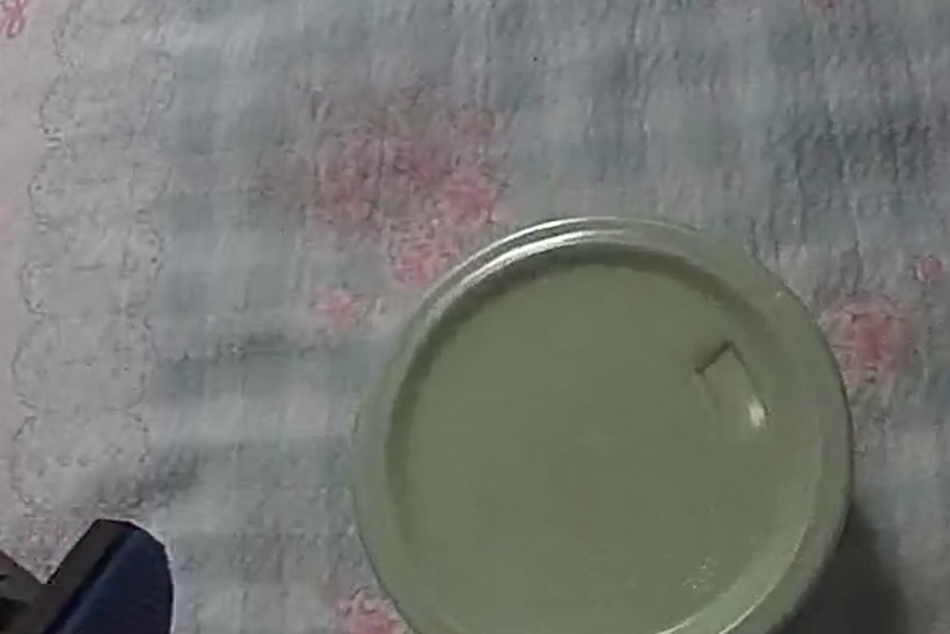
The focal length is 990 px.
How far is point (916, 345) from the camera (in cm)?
16.7
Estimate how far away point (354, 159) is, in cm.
19.7
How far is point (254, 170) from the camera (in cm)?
19.9
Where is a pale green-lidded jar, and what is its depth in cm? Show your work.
Position in the image: (603, 468)
Edge pixels: (393, 349), (821, 574)
Size in the image = √((821 - 393)² + (574 - 349)²) = 484 px
Real size ≈ 6.7 cm
Depth = focal length × real size / size in the image = 990 × 6.7 / 484 = 13.7 cm
